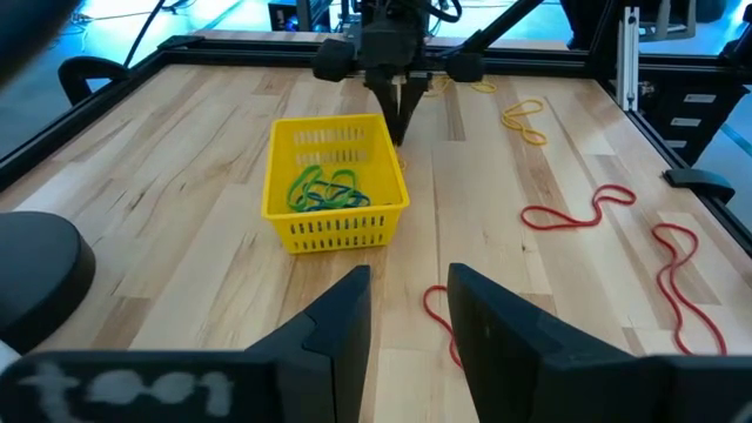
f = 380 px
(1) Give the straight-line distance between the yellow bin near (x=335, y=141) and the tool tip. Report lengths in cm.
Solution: 32cm
